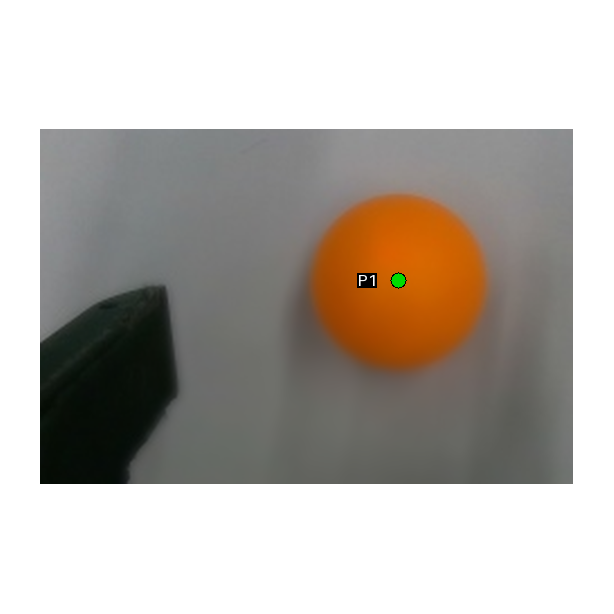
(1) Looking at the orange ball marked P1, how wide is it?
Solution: 39 mm.
